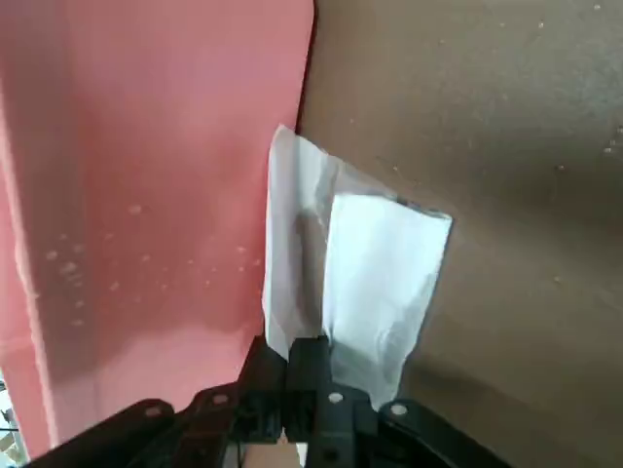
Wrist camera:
**Question:** Report the depth value at the point at (394, 324).
**Answer:** 14.2cm.

**Question:** At what distance from the camera does the white tissue at (360, 283) appear?
**Answer:** 15.0cm.

**Question:** distance camera the point at (46, 346)
**Answer:** 10.8cm.

**Question:** From where the camera sits, does the point at (312, 39) lie nearer than the point at (561, 226)? Reply YES or NO.
**Answer:** NO.

**Question:** Could you estimate how far the point at (275, 278) is from the camera?
**Answer:** 16.4cm.

**Question:** Could you estimate how far the point at (316, 176) is from the camera?
**Answer:** 15.5cm.

**Question:** Give the depth of the point at (180, 227) relative to the camera.
**Answer:** 13.0cm.

**Question:** I want to know how far the point at (316, 176) is from the point at (312, 39).
**Answer:** 5.3cm.

